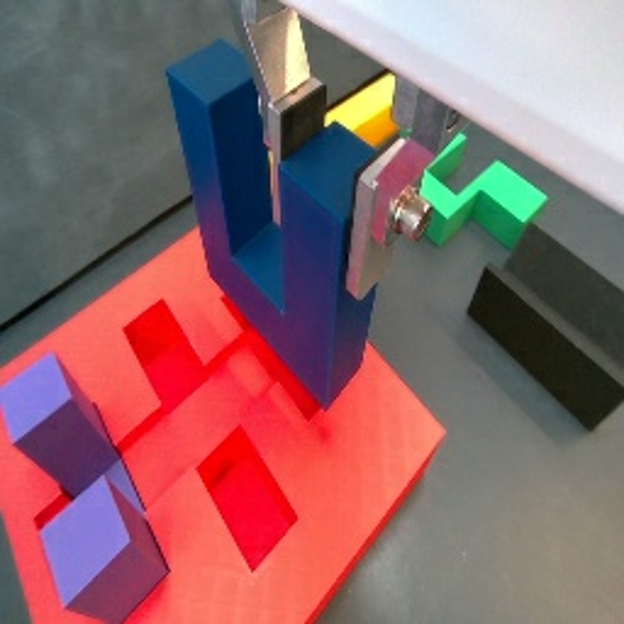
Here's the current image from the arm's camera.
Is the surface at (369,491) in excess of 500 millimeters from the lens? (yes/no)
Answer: No.
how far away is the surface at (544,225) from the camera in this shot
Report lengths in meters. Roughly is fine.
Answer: Roughly 0.41 meters.
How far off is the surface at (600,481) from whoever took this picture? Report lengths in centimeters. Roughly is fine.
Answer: Roughly 28 centimeters.
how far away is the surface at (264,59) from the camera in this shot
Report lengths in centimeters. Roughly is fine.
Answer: Roughly 13 centimeters.
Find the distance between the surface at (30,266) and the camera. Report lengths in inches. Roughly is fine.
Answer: Roughly 14 inches.
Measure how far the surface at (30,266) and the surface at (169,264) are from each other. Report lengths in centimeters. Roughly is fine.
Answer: Roughly 15 centimeters.
